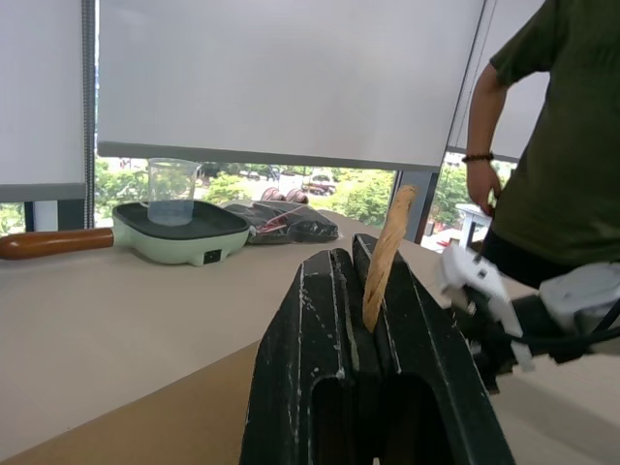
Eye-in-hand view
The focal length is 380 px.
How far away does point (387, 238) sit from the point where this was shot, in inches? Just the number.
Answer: 2.7
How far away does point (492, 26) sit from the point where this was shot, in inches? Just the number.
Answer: 52.5
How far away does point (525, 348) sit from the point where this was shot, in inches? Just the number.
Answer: 10.5
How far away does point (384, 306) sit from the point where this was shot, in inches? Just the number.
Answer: 2.5
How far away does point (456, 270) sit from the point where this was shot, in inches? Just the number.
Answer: 10.6
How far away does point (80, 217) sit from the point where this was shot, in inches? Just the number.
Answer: 28.0
